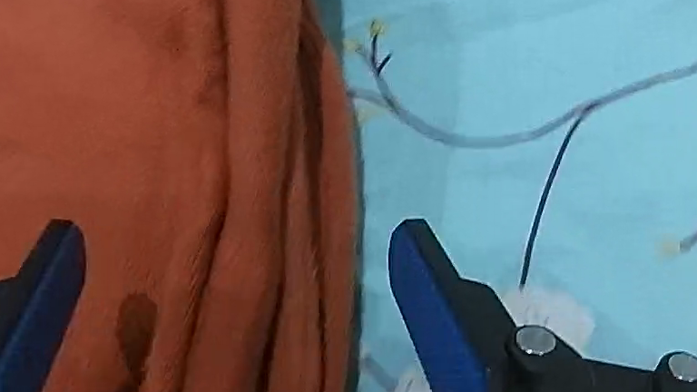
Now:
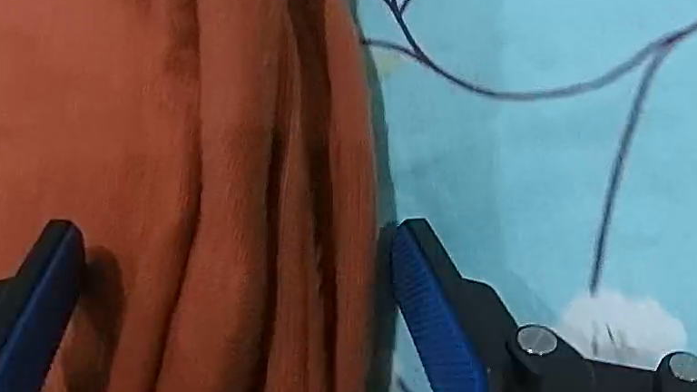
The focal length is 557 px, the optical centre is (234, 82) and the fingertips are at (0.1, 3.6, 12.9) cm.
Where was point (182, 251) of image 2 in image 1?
[203, 260]
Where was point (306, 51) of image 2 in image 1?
[306, 97]
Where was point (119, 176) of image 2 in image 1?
[139, 194]
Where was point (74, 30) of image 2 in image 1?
[105, 61]
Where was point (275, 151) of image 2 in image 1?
[286, 178]
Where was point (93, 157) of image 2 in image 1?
[112, 174]
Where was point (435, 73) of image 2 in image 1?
[402, 120]
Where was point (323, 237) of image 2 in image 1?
[316, 247]
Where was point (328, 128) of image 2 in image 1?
[320, 160]
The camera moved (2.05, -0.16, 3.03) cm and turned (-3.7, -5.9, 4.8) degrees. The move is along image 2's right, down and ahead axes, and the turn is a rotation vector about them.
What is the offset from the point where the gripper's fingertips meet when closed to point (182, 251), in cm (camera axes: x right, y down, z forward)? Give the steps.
In image 1: (203, 260)
Lens distortion: small
Without the rotation = (203, 260) rotated by (3.7, 5.9, -4.8) degrees = (274, 221)
Shift in x = 274 − 182 = 92 px
Pixels from centre = 274 − 234 = 40 px
Depth = (focal length × move right − pixels from centre × move ahead) ÷ shift = (557 × 2.05 − 40 × 3.03) ÷ 92 = (1141.85 − 121.2) ÷ 92 = 1020.65 ÷ 92 = 11.1 cm
Right of the camera = (x − centre x) × depth ÷ focal length = (182 − 234) × 11.1 ÷ 557 = -1.0 cm
Down from the camera = (y − centre y) × depth ÷ focal length = (251 − 82) × 11.1 ÷ 557 = 3.4 cm
Offset = (right, down, depth) − fingertips = (-1.0, 3.4, 11.1) − (0.1, 3.6, 12.9) = (-1.1, -0.2, -1.8) cm
If I closed now, would that point be between the fingertips? yes
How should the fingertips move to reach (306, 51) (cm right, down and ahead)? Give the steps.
In image 1: (306, 97)
Lens distortion: small
Without the rotation = (306, 97) rotated by (3.7, 5.9, -4.8) degrees = (365, 52)
Shift in x = 365 − 306 = 59 px
Pixels from centre = 365 − 234 = 131 px
Depth = (focal length × move right − pixels from centre × move ahead) ÷ shift = (557 × 2.05 − 131 × 3.03) ÷ 59 = (1141.85 − 396.93) ÷ 59 = 744.92 ÷ 59 = 12.6 cm
Right of the camera = (x − centre x) × depth ÷ focal length = (306 − 234) × 12.6 ÷ 557 = 1.6 cm
Down from the camera = (y − centre y) × depth ÷ focal length = (51 − 82) × 12.6 ÷ 557 = -0.7 cm
Offset = (right, down, depth) − fingertips = (1.6, -0.7, 12.6) − (0.1, 3.6, 12.9) = (1.5, -4.3, -0.3) cm
If I closed now, would that point be between the fingertips? no
